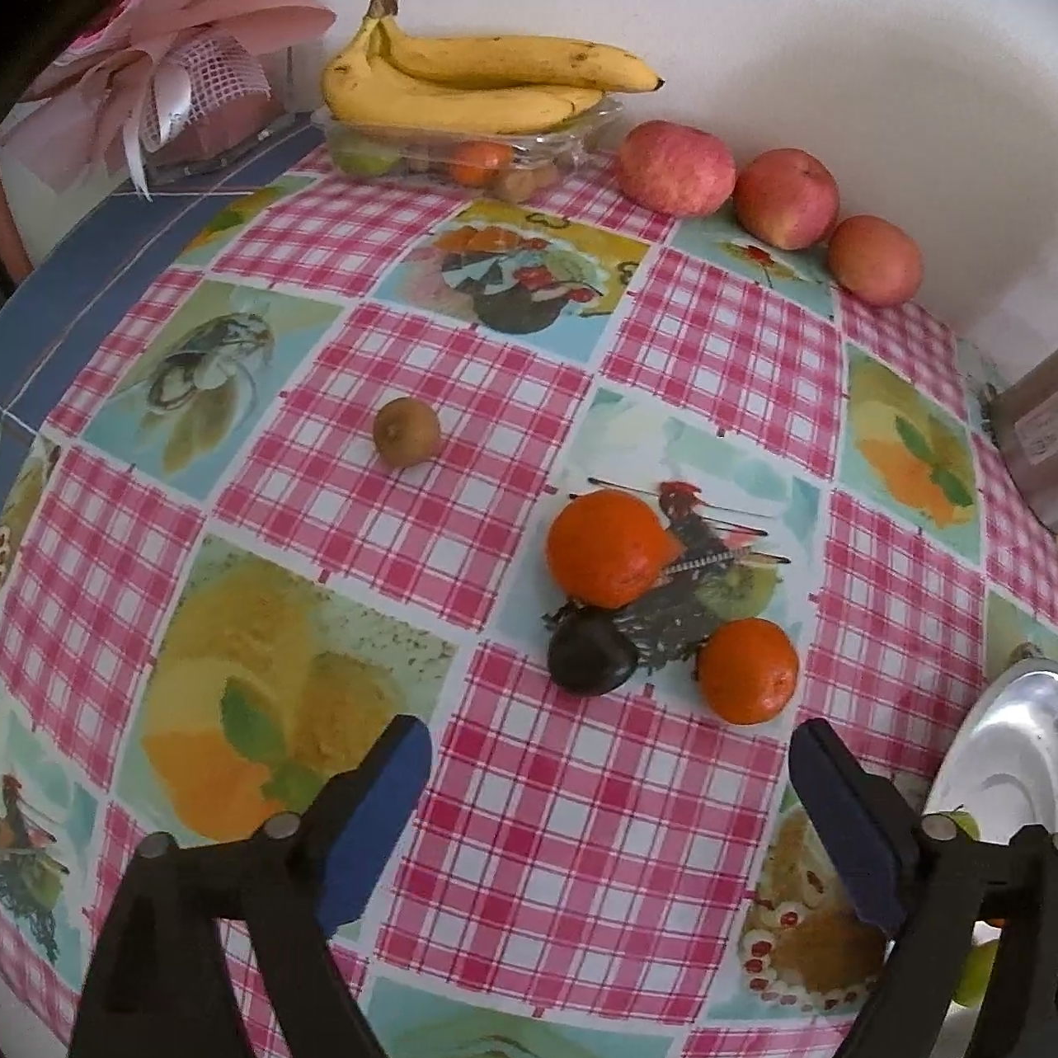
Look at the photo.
**Question:** Looking at the dark plum, how wide is it? Measure in cm. Roughly is fine. Don't use digits.
**Answer:** Three centimetres.

**Question:** Camera-to-dark plum range? Measure in cm. Roughly is fine. Don't use digits.
**Answer:** Sixteen centimetres.

**Question:** Camera-to-kiwi range? Measure in cm. Roughly is fine. Don't use digits.
**Answer:** Sixteen centimetres.

